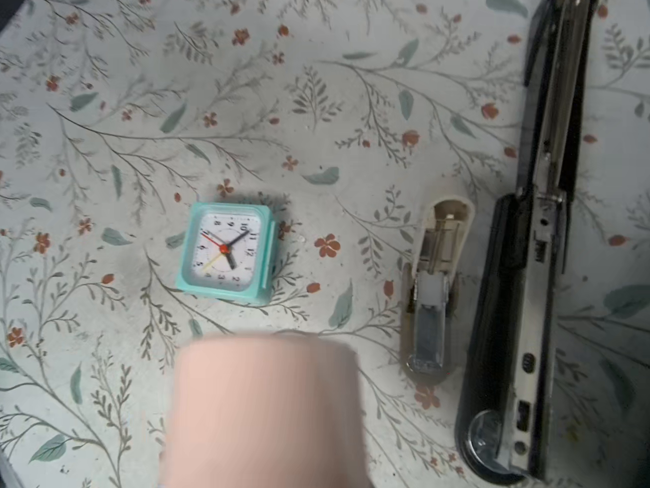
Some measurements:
From this vantage point, how far off is the long black metal stapler seen at column 534, row 236?
1. 112 mm
2. 206 mm
3. 378 mm
2
Depth reading at the small cream plastic stapler seen at column 431, row 289?
1. 209 mm
2. 341 mm
1
How far is the spot at column 3, row 357 from where the picture was taken?
1. 244 mm
2. 161 mm
1
Camera-to-spot at column 135, row 409 range?
1. 226 mm
2. 388 mm
1
Is the spot at column 271, row 223 nearer the camera than the spot at column 108, row 189, or is it the reverse?
1. the spot at column 108, row 189
2. the spot at column 271, row 223
2
At what distance from the camera does the spot at column 7, row 375 appear?
1. 147 mm
2. 240 mm
2
